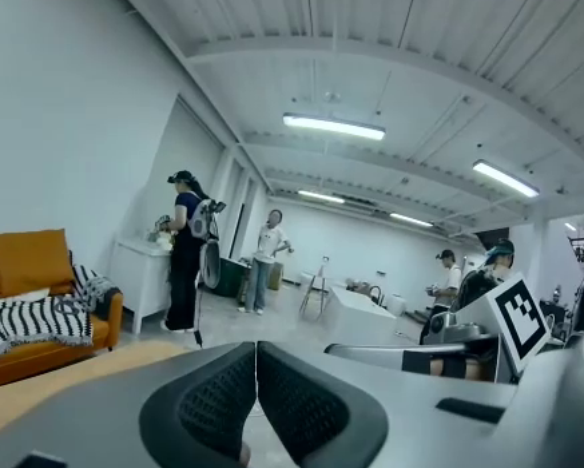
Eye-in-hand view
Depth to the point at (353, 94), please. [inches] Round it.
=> Approximately 84 inches.
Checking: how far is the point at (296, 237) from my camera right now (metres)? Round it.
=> Approximately 5.59 metres.
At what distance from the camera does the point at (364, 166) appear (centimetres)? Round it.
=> Approximately 397 centimetres.
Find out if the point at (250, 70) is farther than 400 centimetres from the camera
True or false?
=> False.
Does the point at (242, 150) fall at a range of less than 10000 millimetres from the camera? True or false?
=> True.
